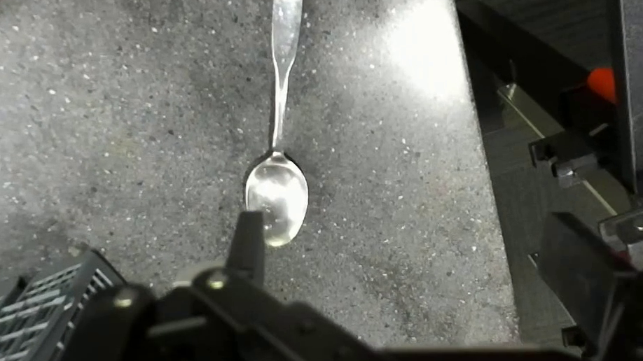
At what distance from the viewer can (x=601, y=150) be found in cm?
36.0

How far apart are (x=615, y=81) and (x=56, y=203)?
0.354 meters

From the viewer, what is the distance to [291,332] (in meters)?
0.091

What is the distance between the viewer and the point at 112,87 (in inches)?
11.57

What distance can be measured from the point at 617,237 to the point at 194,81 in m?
0.267

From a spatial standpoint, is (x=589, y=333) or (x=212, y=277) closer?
(x=212, y=277)

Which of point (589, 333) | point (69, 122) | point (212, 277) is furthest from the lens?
point (69, 122)

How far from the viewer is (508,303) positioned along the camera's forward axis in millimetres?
375

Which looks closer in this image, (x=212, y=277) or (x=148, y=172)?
(x=212, y=277)

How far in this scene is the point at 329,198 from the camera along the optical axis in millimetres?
331

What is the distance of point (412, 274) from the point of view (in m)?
0.363

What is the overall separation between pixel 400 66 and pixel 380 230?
0.369 ft

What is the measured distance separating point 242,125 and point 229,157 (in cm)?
2.4

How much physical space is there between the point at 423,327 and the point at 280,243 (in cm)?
13.7

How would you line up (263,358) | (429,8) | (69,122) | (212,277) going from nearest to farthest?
(263,358)
(212,277)
(429,8)
(69,122)

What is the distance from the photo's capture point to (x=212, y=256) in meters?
0.354

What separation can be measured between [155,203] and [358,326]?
0.174 metres

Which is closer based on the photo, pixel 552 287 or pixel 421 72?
pixel 552 287

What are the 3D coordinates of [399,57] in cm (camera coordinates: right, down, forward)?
(4.3, -6.9, 28.5)

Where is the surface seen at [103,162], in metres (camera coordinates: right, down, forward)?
(-0.137, -0.011, 0.317)

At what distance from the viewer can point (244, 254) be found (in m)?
0.129

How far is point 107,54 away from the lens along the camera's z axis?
285mm

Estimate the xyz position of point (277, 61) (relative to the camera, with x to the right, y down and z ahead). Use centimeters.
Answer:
(-2.4, -6.5, 27.8)
